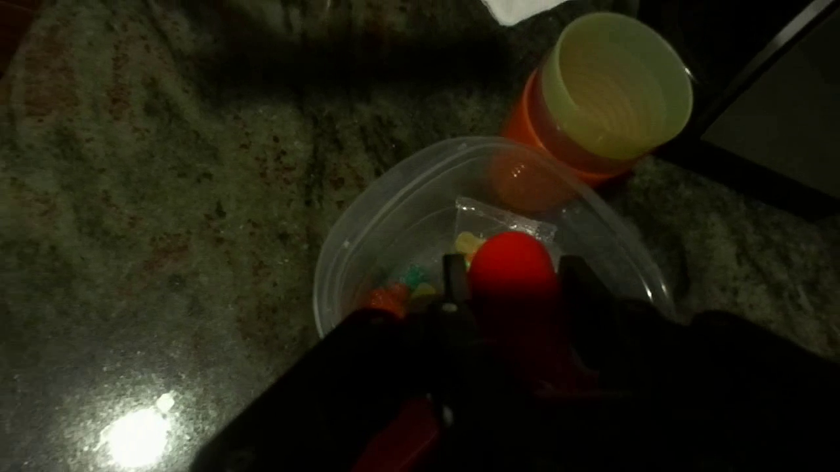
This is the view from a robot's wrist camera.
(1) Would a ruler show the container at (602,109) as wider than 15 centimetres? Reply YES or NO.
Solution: NO
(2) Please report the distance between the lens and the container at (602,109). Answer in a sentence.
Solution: Along the camera's viewing axis, the container at (602,109) is 25 centimetres out.
